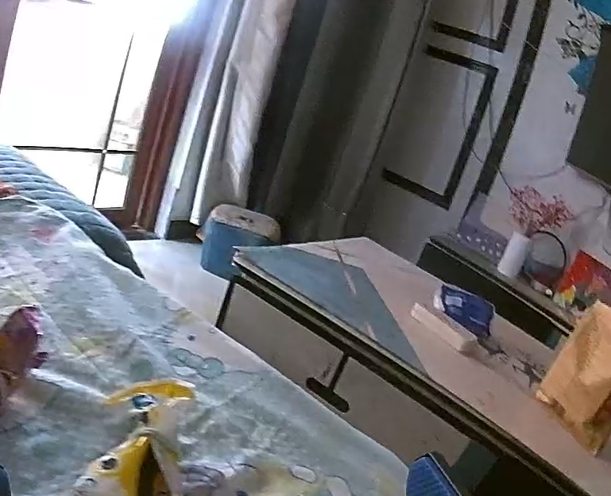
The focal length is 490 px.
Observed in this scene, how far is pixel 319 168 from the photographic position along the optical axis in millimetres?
2466

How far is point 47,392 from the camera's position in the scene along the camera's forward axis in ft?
0.852

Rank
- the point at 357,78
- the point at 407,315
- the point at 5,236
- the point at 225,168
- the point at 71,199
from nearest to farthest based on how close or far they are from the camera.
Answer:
the point at 5,236 → the point at 71,199 → the point at 407,315 → the point at 225,168 → the point at 357,78

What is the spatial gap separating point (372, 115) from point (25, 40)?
5.216ft

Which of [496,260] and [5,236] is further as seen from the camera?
[496,260]

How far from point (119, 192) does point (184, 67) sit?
651mm

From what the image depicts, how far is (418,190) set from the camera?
260.1 centimetres

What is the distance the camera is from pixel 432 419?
0.835m

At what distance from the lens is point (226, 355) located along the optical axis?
1.261ft

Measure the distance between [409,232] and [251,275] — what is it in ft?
5.766

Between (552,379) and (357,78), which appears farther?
(357,78)

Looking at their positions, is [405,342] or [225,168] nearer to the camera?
[405,342]

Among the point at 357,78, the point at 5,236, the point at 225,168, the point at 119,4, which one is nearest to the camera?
the point at 5,236

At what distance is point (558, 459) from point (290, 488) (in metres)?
0.700

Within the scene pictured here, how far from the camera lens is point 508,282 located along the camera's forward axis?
6.537 ft

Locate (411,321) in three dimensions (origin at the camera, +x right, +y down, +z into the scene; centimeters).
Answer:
(23.9, 15.6, 106.5)

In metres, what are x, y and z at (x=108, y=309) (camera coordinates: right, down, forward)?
(-0.161, 0.048, 0.375)

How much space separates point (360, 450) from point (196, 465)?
132mm

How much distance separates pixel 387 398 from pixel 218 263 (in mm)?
1232

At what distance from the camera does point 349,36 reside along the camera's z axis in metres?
2.300

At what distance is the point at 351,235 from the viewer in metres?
2.587

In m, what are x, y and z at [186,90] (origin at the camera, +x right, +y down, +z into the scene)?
(-0.494, -0.713, 2.048)

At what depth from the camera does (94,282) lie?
0.404m
